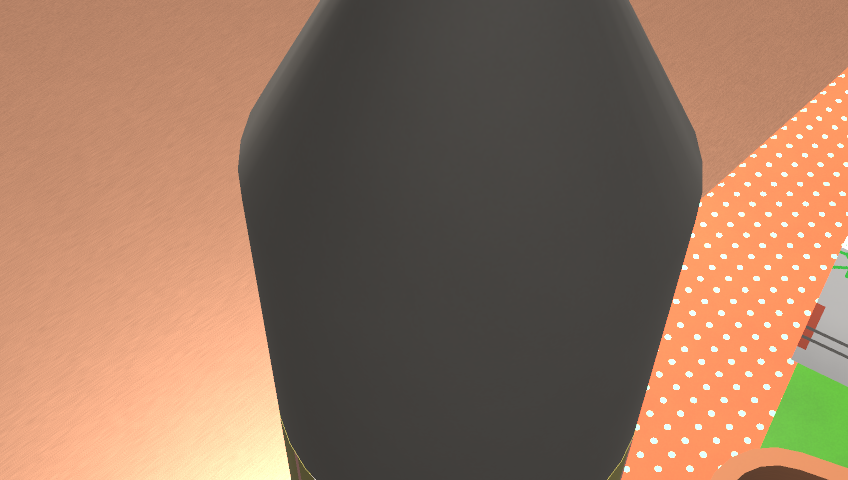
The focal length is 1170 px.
the spot at (x=839, y=342) camera range: 44.6 cm
viewer distance to the spot at (x=332, y=457): 24.6 cm
the spot at (x=249, y=195) distance from lens: 21.2 cm
direct distance the spot at (x=714, y=418)–the spot at (x=332, y=457): 24.6 cm
camera-to-spot at (x=714, y=418) distance: 45.2 cm
the spot at (x=540, y=198) distance from lens: 18.6 cm
nearer of the spot at (x=663, y=370) and the spot at (x=585, y=40): the spot at (x=585, y=40)
